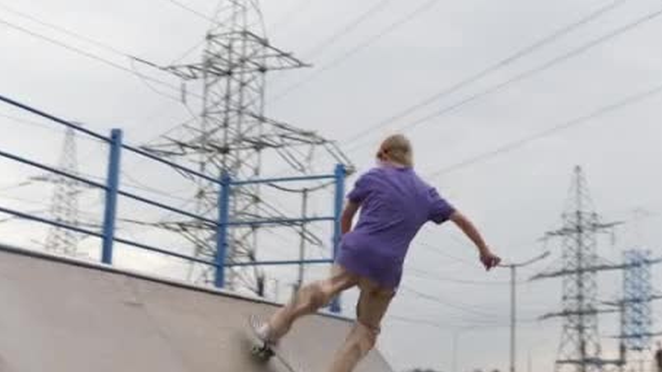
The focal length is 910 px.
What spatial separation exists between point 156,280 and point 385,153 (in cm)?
151

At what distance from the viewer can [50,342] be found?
402cm

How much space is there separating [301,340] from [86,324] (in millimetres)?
1819

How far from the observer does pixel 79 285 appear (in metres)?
4.61

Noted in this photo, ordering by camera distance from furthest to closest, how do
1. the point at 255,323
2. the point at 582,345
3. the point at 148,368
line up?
1. the point at 582,345
2. the point at 255,323
3. the point at 148,368

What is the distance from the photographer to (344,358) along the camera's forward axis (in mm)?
4760

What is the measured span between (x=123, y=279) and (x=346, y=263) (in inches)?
48.2

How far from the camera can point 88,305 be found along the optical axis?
14.8 ft

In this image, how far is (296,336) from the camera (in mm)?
5851

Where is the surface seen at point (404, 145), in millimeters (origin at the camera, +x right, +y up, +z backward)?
(423, 234, -5219)

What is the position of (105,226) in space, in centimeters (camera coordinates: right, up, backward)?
(-156, -28, -632)

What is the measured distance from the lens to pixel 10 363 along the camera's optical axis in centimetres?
368

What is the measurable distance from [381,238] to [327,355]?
4.55 feet

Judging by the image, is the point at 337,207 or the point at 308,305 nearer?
the point at 308,305

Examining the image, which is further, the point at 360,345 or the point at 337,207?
the point at 337,207

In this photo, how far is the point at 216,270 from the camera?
760 centimetres

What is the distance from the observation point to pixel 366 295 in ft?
16.3

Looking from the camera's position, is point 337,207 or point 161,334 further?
point 337,207

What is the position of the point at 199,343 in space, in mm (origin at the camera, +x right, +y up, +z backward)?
(-715, -854, -4956)

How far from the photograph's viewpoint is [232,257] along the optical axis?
8.79 m

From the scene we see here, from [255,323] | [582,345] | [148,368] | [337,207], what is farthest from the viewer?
[582,345]

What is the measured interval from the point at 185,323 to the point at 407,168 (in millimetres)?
1515

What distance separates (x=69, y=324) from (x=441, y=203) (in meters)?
2.08
